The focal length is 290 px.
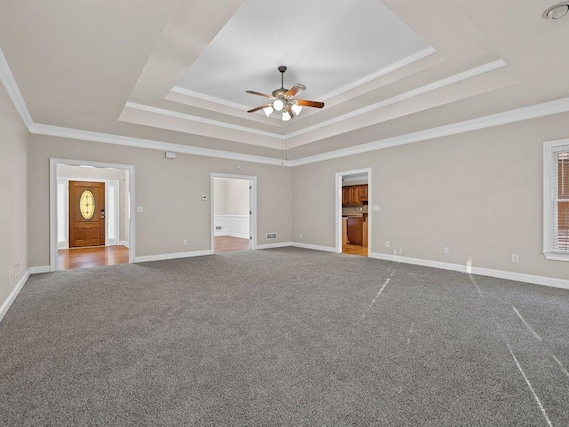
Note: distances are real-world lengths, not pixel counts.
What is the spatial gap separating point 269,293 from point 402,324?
5.50ft

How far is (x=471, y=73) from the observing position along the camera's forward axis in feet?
12.0

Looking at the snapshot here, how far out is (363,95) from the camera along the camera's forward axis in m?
4.51

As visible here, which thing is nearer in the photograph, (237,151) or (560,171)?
(560,171)

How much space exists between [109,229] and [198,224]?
4205 mm

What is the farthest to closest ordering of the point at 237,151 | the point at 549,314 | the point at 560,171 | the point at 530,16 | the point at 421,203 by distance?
the point at 237,151, the point at 421,203, the point at 560,171, the point at 549,314, the point at 530,16

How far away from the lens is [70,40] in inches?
104

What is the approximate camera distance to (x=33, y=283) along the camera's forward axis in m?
4.34

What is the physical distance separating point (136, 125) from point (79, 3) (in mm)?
3137

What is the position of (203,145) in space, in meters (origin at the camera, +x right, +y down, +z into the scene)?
(-1.84, -1.55, 6.54)

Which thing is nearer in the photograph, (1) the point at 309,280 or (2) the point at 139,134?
(1) the point at 309,280

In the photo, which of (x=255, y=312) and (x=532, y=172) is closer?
(x=255, y=312)

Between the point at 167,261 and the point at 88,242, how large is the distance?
4.43 m

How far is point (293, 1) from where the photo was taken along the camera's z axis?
9.03ft

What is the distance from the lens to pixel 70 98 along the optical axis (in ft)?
12.9

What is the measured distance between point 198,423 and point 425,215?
5.23m

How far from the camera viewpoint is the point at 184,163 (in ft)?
21.9

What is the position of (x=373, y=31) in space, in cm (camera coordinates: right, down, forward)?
(100, -204, 320)

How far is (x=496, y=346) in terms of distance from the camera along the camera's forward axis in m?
2.27

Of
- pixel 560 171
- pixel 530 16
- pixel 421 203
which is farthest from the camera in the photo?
pixel 421 203

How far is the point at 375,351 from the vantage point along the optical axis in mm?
2190

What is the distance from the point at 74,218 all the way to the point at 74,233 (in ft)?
1.47

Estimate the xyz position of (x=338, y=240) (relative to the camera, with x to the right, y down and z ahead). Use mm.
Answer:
(1374, 688, 7261)
